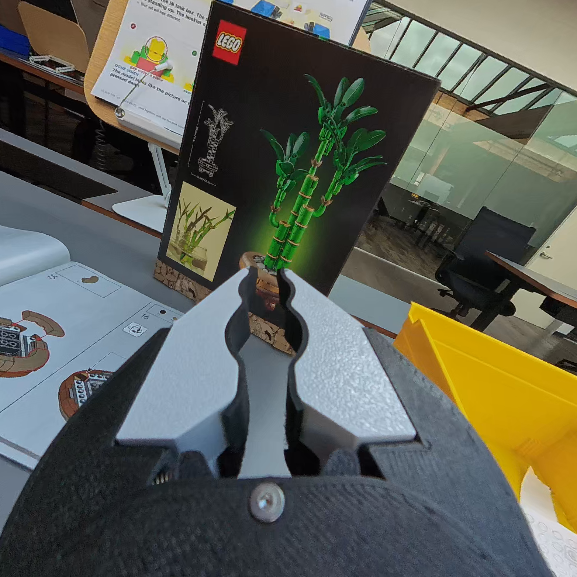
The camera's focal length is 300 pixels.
Camera-wise, the surface at (438, 420) or the surface at (227, 459), which is closer? Reply in plain English.
The surface at (438, 420), it seems.
How much depth separates the surface at (272, 109) from the surface at (76, 140)? Reply in plain English.
The surface at (76, 140) sits 161.8cm further back.
Looking at this photo, what's the depth of the surface at (149, 175)? Reply in plain English.
That's 203.3cm.
Which has the larger depth value, the surface at (16, 525) or the surface at (523, 137)? Reply in plain English.
Looks like the surface at (523, 137).
